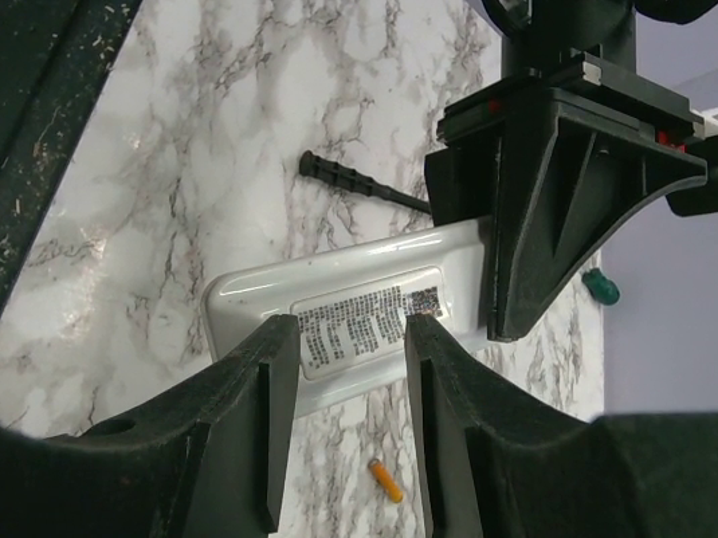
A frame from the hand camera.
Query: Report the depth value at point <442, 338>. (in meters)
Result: 0.118
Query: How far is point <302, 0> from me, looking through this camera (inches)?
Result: 19.2
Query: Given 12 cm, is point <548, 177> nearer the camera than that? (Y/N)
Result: N
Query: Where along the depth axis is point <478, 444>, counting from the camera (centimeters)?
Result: 6.2
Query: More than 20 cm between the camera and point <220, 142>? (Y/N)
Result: Y
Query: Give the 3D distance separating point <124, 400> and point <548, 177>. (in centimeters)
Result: 27.9
